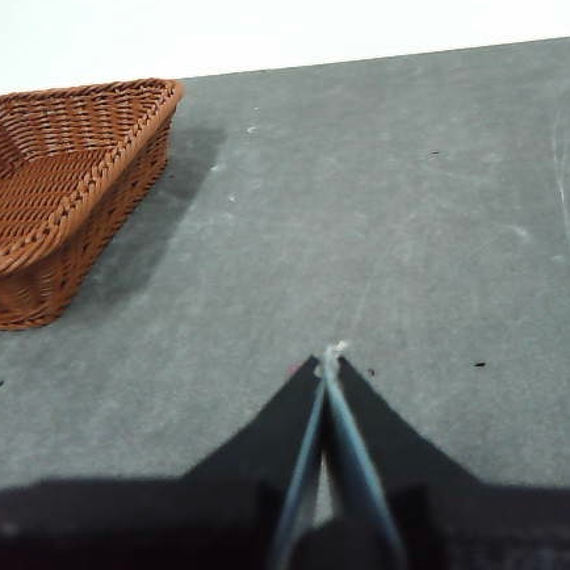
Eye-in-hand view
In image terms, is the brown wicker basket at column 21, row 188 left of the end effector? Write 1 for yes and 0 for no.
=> 1
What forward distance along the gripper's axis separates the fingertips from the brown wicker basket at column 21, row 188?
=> 14.0 inches
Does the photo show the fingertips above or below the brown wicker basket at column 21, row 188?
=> below
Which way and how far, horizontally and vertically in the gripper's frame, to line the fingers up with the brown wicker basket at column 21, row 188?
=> 10.0 inches to the left / 2.1 inches down
